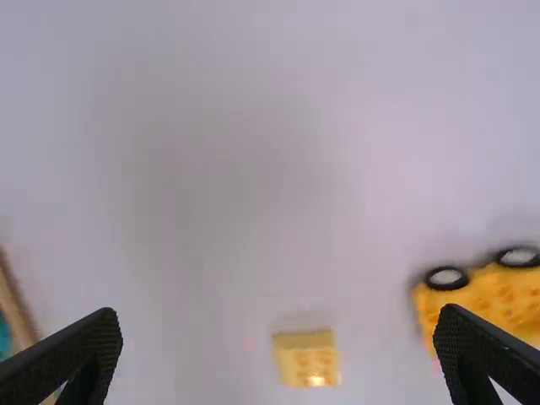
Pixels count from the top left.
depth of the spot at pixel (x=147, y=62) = 8.3 inches.
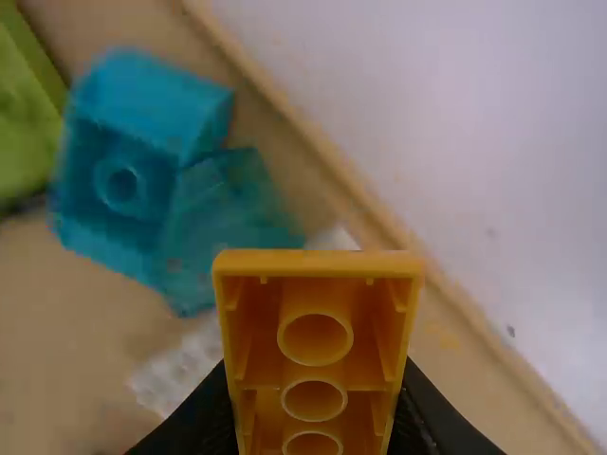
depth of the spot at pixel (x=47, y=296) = 5.2 inches.
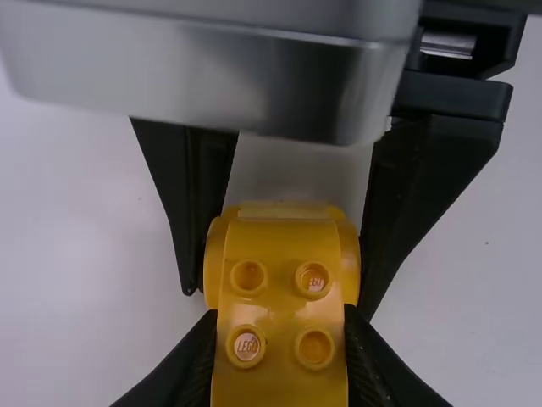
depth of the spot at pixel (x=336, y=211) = 4.4 inches.
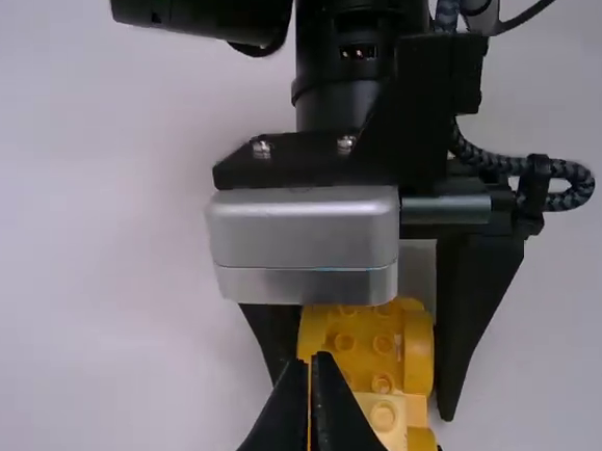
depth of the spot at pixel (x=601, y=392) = 6.6 inches.
